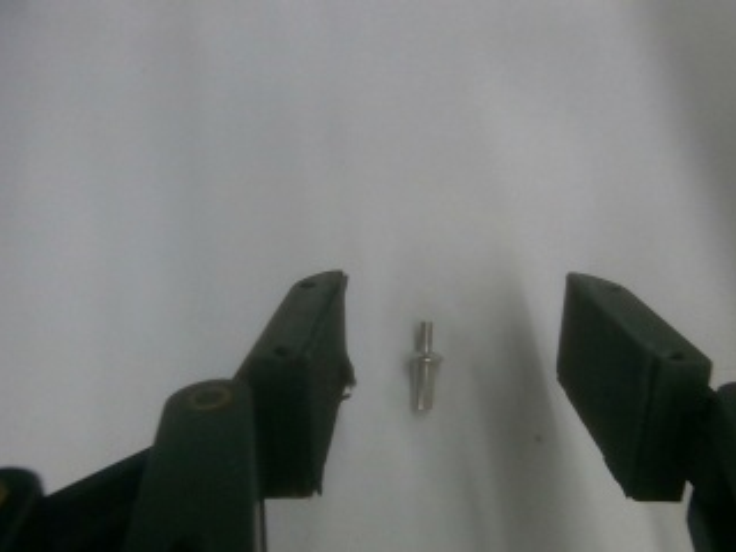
| pixel <226, 316> to the small metal pin at <422, 366> straight line | 5.3 cm |
| direct distance pixel <185, 173>–pixel <396, 169> | 6.0 cm |
| the small metal pin at <422, 366> depth (from camera) | 12.4 cm |
